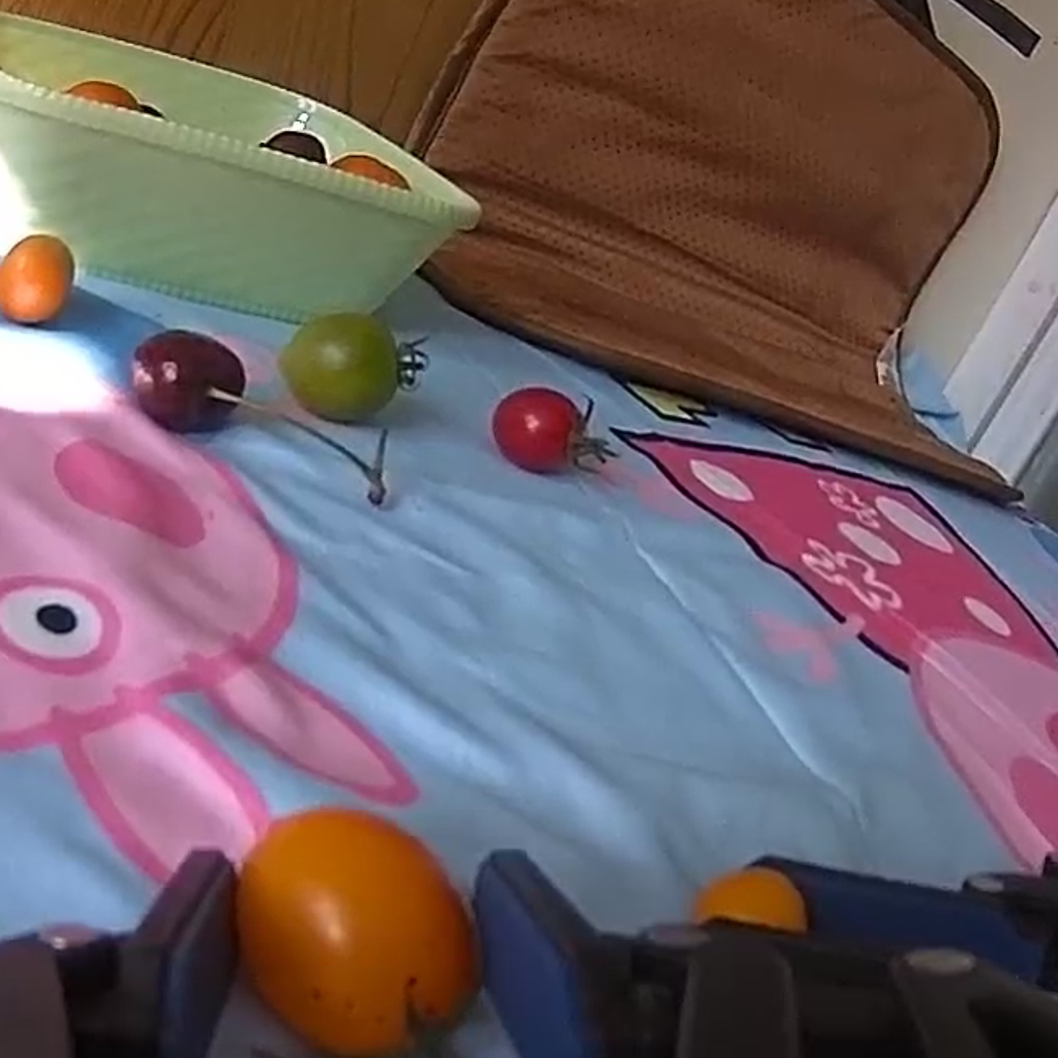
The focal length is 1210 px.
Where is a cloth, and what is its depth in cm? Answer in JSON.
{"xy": [590, 656], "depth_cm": 27.4}
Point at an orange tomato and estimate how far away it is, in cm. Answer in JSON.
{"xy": [354, 924], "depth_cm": 14.4}
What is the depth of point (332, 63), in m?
0.523
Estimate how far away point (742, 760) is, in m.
0.265
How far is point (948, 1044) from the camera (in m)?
0.079
